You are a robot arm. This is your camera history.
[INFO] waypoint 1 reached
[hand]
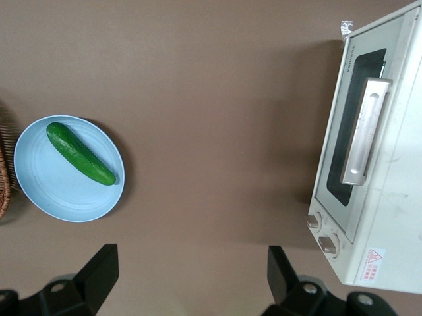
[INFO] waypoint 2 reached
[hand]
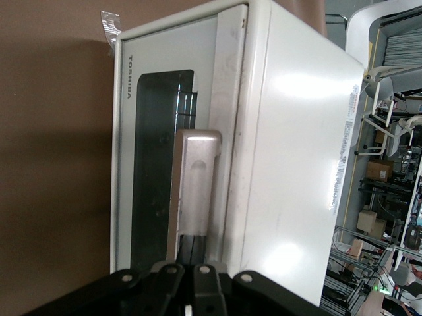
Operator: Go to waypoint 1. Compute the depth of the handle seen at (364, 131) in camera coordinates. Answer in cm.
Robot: Around 30.9 cm.
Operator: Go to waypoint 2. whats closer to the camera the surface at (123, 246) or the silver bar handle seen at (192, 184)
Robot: The silver bar handle seen at (192, 184) is nearer.
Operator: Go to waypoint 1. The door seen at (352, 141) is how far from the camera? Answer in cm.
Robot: Roughly 31.6 cm from the viewpoint.
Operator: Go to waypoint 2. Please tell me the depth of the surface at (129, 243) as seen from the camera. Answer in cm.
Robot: I'd estimate 27.2 cm.
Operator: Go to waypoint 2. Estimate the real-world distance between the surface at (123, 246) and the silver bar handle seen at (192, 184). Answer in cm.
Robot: Close to 18.0 cm.
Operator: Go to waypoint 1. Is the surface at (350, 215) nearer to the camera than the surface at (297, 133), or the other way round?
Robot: The surface at (350, 215), it seems.
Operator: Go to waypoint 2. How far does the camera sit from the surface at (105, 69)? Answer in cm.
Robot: That's 28.4 cm.
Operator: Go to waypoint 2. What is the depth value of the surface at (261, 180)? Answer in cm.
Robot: Roughly 16.9 cm.
